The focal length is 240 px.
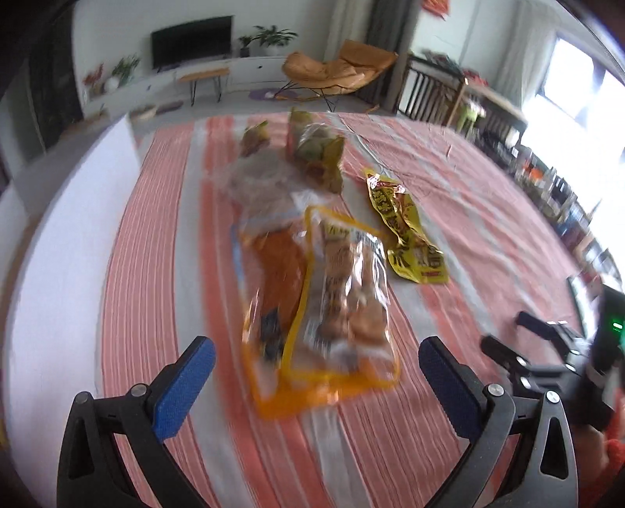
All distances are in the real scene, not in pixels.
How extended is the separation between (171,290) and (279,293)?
102mm

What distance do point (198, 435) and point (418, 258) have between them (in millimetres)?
261

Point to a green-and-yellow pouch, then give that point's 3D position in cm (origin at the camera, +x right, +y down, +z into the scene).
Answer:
(318, 156), at (0.3, -12.4, 24.8)

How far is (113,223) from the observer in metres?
0.204

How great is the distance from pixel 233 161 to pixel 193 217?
0.117 meters

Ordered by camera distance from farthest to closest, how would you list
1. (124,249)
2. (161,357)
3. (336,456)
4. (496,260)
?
(496,260)
(124,249)
(161,357)
(336,456)

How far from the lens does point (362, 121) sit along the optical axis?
45.4 centimetres

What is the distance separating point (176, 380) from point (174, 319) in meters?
0.126

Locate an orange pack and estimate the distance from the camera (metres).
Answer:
(279,274), 0.196 metres

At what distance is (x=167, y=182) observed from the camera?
10.60 inches

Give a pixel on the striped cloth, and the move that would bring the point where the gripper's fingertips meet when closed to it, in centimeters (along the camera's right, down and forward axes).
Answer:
(156, 254), offset (-16.3, -4.9, 7.7)

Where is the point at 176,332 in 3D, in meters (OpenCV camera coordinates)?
(-0.115, 0.052, 0.170)

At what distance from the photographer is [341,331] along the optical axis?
16.8 cm

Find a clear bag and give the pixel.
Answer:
(266,180)

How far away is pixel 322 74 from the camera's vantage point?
52.69 inches

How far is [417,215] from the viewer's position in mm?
274

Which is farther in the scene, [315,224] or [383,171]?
[383,171]

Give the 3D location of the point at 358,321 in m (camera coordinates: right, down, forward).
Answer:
(0.032, 0.039, 0.174)

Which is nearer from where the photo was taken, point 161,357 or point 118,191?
point 161,357

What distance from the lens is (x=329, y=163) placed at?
0.251 metres

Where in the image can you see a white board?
(59, 254)

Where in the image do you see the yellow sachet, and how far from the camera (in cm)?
[408, 231], 24.8 cm

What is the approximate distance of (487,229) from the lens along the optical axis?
0.998ft
